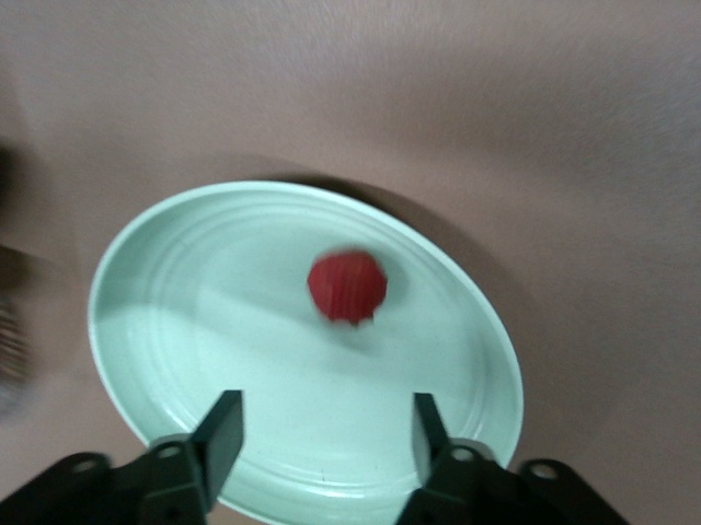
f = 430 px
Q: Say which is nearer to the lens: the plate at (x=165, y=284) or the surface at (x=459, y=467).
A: surface at (x=459, y=467)
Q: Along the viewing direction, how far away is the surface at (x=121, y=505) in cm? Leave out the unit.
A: 10.2
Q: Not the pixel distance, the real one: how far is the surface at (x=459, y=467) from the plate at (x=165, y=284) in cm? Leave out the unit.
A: 15.5
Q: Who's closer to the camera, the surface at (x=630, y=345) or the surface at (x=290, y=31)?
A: surface at (x=290, y=31)
